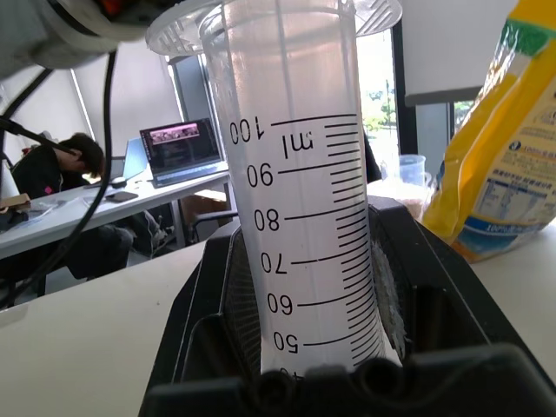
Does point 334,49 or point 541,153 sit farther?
point 541,153

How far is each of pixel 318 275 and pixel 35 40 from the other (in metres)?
0.227

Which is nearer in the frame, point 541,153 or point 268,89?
point 268,89

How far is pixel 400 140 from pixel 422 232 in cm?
85.7

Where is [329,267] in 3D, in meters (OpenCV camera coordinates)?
(0.012, 0.013, 0.075)

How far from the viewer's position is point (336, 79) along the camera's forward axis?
0.071 metres

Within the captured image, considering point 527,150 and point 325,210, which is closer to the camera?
point 325,210

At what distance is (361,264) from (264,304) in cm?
2.4

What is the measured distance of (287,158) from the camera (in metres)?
0.070

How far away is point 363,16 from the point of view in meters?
0.079

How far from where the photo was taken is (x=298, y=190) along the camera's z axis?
72 mm

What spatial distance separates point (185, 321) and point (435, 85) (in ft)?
2.605

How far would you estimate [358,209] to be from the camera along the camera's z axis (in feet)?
0.251

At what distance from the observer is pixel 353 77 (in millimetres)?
73

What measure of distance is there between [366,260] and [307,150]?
0.095 feet

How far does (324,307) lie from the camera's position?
7.7cm

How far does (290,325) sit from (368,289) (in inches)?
0.79

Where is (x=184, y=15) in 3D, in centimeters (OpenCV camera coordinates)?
(-1.9, -4.2, 7.5)

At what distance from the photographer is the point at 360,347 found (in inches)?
3.17

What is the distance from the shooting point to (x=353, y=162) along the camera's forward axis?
0.074 meters

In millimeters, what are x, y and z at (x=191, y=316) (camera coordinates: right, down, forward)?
(-15, 20, 63)
